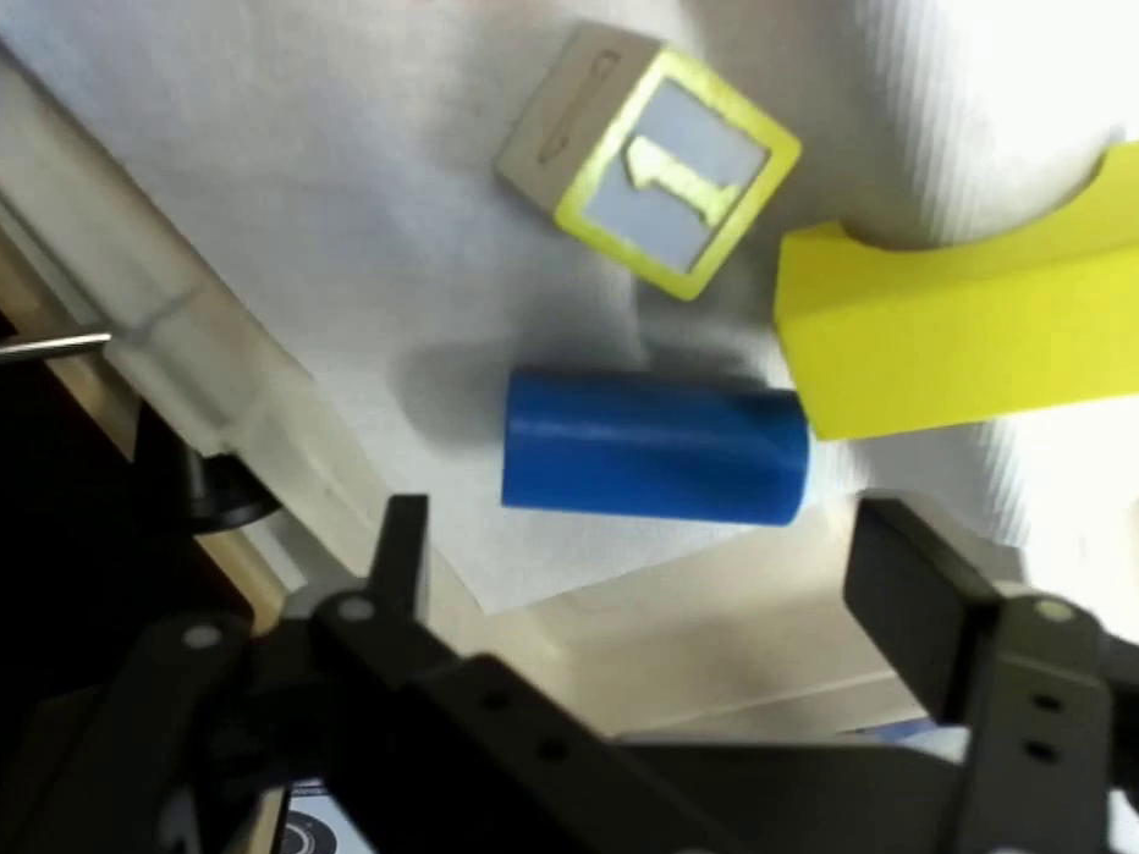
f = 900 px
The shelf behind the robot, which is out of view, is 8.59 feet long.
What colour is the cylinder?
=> Blue
What's the minimum gripper opening that fits around the blue block seen at [654, 448]? In mm, please. Leave out the unit.
=> 30
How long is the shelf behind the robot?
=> The shelf behind the robot is 8.59 feet long.
Distance from camera: which is greater, the item seen at [721, 642] or the blue block seen at [654, 448]?
=> item seen at [721, 642]
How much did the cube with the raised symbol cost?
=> Can't tell from the photo
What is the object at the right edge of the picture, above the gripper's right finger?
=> A yellow arch-shaped block
